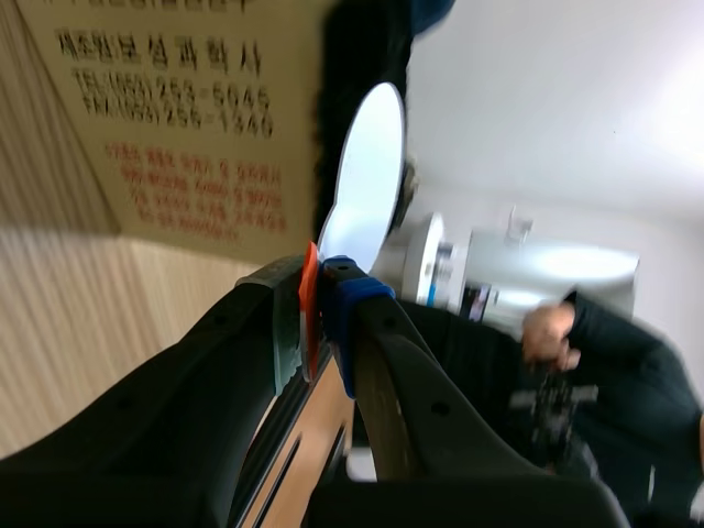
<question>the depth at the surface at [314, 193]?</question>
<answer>13.5 centimeters</answer>
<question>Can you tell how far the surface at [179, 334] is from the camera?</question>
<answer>24.2 centimeters</answer>
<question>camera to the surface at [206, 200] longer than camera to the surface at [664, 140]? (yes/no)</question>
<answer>no</answer>
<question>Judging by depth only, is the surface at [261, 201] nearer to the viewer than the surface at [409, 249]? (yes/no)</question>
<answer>yes</answer>
